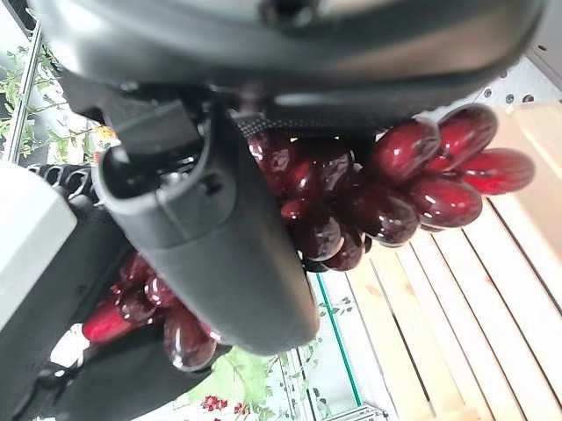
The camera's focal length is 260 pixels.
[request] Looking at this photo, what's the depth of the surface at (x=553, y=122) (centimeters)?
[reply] 25.1 centimeters
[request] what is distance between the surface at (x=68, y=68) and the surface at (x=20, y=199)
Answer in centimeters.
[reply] 9.1 centimeters
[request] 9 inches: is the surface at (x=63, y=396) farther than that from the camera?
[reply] nope
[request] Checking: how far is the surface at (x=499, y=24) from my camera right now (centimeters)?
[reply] 4.5 centimeters
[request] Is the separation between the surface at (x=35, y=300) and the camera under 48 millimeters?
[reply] nope
